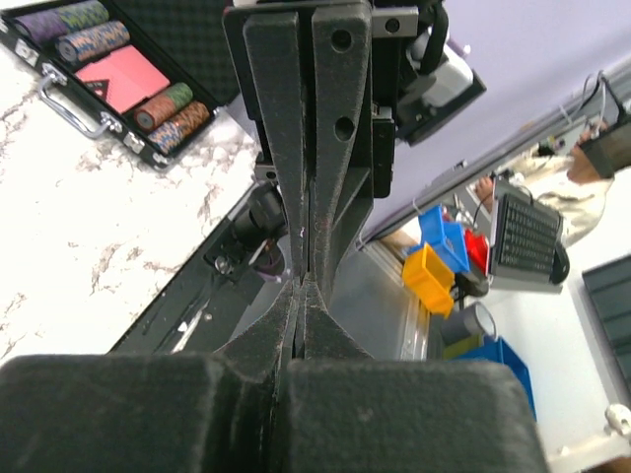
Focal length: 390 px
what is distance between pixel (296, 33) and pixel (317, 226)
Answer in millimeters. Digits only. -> 75
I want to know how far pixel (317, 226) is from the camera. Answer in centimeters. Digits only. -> 16.3
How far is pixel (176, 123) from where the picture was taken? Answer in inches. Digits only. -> 26.3
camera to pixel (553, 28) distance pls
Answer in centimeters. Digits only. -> 64.8
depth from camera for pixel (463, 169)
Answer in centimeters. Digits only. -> 82.1
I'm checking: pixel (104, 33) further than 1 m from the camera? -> No
